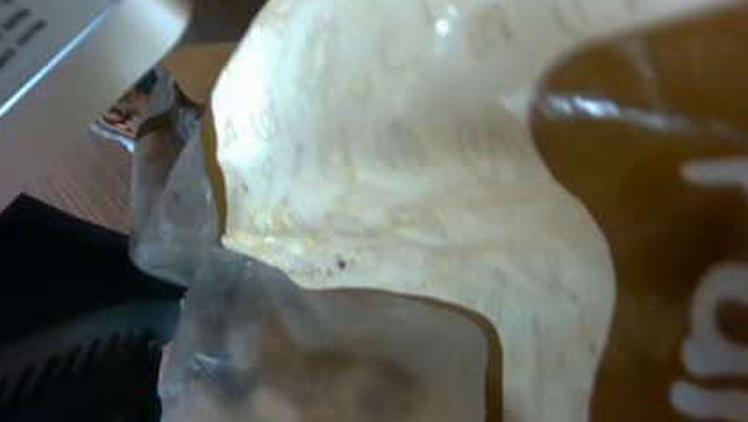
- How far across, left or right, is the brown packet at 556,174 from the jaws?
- 3.0 centimeters to the right
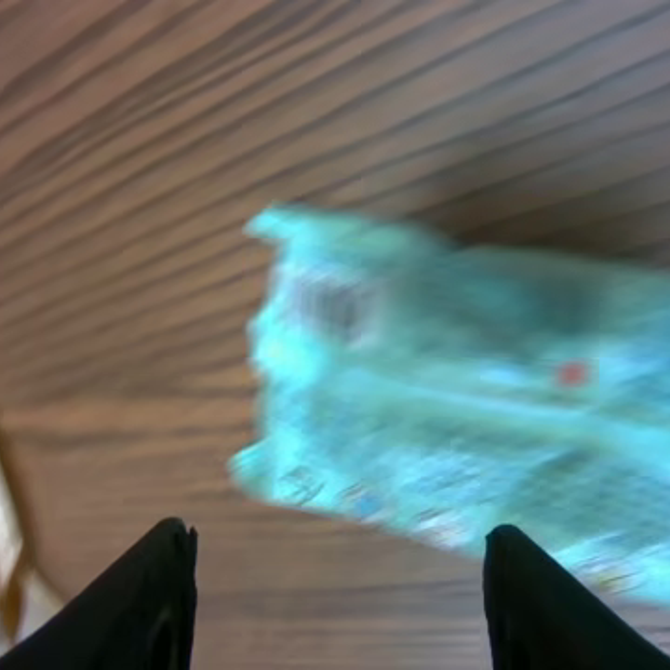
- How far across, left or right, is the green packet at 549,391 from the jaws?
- 4.4 centimeters to the right
